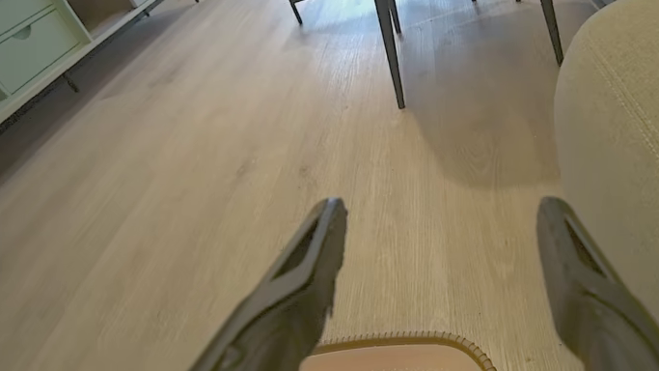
Prompt: Tell me the distance from the camera to point (124, 87).
Response: 1.94 m

Prompt: Would you say point (506, 239) or point (603, 151) is farther from the camera?
Response: Point (506, 239)

Prompt: I'm wondering how far point (70, 201) is from point (603, 151).
Response: 1.32 m

Prompt: Of the two, point (355, 294) and point (70, 201), which is closest to the camera?
Response: Point (355, 294)

